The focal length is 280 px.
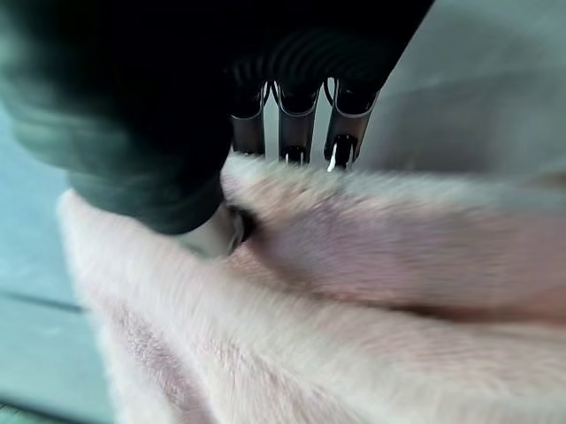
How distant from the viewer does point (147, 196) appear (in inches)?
2.61

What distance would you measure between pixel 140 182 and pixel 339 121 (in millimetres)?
94

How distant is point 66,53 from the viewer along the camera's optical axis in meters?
0.040

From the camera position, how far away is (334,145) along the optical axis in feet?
0.422

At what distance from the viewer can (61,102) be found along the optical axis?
45mm

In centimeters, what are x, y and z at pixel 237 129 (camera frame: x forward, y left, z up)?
(12.2, 1.4, 4.1)

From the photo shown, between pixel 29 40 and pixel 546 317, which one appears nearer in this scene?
pixel 29 40

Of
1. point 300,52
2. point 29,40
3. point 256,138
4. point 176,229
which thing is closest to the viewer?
point 29,40

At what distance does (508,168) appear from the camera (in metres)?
0.204

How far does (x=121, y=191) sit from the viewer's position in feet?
0.209

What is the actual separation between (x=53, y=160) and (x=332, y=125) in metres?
0.106

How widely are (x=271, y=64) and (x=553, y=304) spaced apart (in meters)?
0.171

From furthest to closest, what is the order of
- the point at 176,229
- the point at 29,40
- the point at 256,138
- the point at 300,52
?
the point at 256,138 → the point at 176,229 → the point at 300,52 → the point at 29,40

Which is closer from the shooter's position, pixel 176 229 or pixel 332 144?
pixel 176 229

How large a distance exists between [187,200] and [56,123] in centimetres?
3.2

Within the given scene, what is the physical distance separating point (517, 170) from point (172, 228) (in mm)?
244

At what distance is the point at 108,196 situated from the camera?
0.216ft

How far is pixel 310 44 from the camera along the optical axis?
0.061 metres

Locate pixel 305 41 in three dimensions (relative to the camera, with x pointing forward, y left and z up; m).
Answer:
(0.061, -0.008, 0.040)

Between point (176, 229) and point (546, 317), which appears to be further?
point (546, 317)

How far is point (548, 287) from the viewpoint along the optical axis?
132 millimetres

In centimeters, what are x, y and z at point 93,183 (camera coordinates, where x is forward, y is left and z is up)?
(6.2, 3.9, 0.9)
